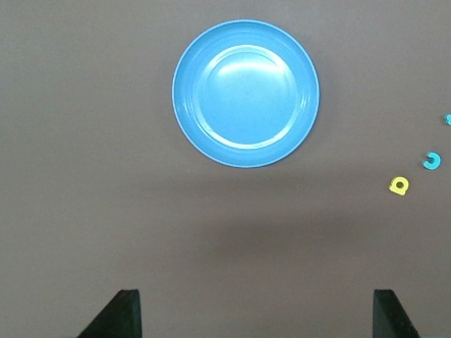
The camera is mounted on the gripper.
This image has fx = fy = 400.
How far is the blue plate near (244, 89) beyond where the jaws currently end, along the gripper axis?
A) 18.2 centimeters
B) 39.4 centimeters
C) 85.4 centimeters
B)
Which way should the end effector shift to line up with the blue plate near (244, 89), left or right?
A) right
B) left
B)
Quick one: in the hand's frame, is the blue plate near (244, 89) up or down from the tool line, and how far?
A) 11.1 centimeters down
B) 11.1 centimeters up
B)
